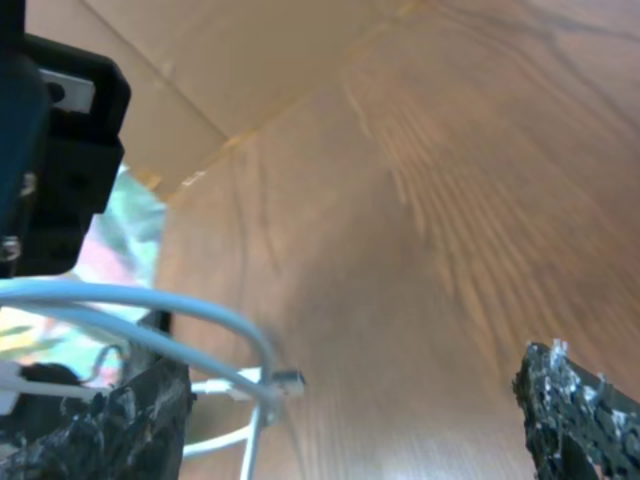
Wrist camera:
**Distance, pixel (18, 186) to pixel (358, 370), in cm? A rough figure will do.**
35 centimeters

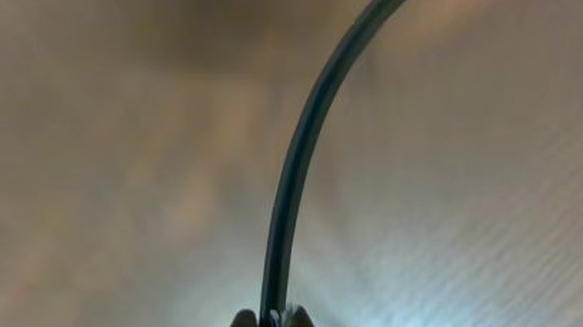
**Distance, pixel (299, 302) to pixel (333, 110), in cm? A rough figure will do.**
8 centimeters

